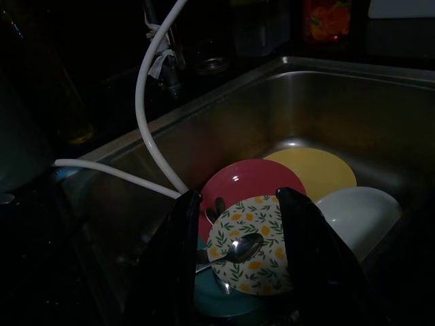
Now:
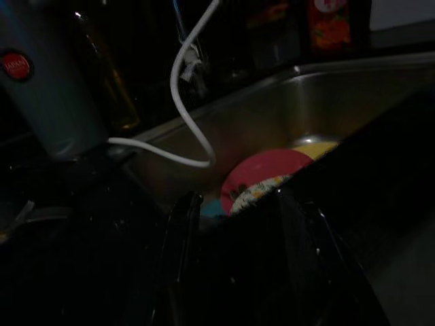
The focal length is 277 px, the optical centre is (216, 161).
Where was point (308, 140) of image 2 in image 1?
[292, 144]
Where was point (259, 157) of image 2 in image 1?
[239, 167]
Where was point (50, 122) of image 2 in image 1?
out of view
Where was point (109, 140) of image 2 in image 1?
[55, 163]
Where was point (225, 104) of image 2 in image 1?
[202, 106]
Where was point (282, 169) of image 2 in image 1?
[264, 187]
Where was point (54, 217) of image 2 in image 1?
out of view
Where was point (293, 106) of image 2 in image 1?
[278, 107]
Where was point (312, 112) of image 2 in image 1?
[299, 114]
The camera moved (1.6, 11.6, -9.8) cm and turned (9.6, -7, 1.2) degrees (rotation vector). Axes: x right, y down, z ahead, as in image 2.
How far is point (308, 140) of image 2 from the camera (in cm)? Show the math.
Same point in image 1: (292, 144)
Lens distortion: small
With the camera's turn undone = (292, 144) rotated by (-9.6, 7, -1.2) degrees = (330, 189)
Parallax in y = 189 - 140 = 49 px
Pixels from centre = 189 - 161 = 28 px
Depth = (focal length · move down - pixels from centre · move ahead) / parallax = (277 · 11.6 - 28 · (-9.8)) / 49 = (3213.2 - (-274.4)) / 49 = 3487.6 / 49 = 71.2 cm
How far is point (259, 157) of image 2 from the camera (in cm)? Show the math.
Same point in image 1: (239, 167)
Lens distortion: small
With the camera's turn undone = (239, 167) rotated by (-9.6, 7, -1.2) degrees = (275, 214)
Parallax in y = 214 - 157 = 57 px
Pixels from centre = 214 - 161 = 53 px
Depth = (focal length · move down - pixels from centre · move ahead) / parallax = (277 · 11.6 - 53 · (-9.8)) / 57 = (3213.2 - (-519.4)) / 57 = 3732.6 / 57 = 65.5 cm
